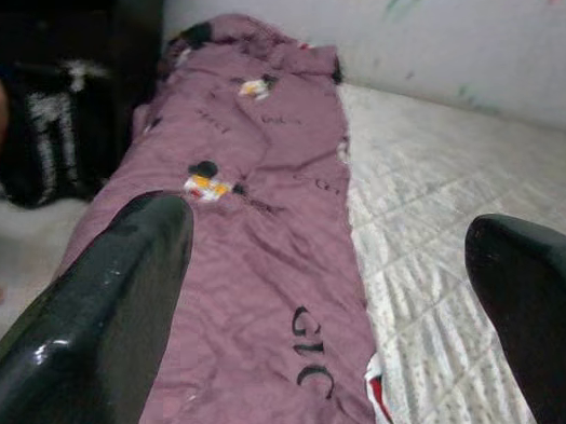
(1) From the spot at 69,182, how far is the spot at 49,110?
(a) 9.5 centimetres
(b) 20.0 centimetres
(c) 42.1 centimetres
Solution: b
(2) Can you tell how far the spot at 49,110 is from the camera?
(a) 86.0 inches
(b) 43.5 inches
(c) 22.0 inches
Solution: b
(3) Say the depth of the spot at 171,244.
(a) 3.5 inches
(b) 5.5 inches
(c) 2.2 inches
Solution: a
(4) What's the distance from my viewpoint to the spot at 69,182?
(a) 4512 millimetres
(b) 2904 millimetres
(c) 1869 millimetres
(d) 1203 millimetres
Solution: d
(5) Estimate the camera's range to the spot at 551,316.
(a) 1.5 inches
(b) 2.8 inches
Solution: b
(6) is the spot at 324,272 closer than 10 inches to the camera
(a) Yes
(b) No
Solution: b
